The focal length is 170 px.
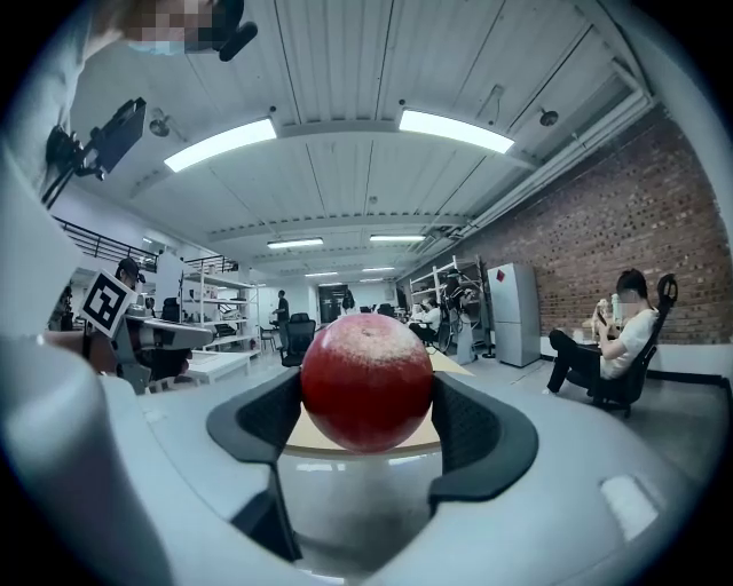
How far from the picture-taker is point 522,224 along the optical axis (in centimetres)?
213.0

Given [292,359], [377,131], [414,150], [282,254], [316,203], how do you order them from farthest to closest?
[282,254] > [316,203] > [292,359] > [414,150] > [377,131]

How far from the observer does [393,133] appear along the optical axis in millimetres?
1262

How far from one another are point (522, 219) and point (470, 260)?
1.407 meters

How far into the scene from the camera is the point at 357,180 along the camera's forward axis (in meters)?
2.174

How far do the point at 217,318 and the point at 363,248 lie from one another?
3.948 metres

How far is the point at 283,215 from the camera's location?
2813 mm

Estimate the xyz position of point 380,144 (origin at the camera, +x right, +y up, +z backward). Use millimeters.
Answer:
(148, 1573, -1599)

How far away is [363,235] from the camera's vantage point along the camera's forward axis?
13.063ft

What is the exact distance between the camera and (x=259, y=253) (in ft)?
14.095

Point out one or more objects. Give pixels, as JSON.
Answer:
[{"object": "apple", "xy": [367, 383]}]

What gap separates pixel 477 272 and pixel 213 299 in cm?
522.4

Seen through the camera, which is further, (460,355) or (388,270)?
(388,270)

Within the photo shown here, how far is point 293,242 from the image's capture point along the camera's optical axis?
10.419 feet

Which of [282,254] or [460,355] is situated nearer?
[460,355]

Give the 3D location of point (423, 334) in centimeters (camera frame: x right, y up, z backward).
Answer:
(107.5, -92.5, -318.7)

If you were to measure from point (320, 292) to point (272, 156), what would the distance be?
4.367m

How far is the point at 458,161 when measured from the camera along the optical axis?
1.824 meters
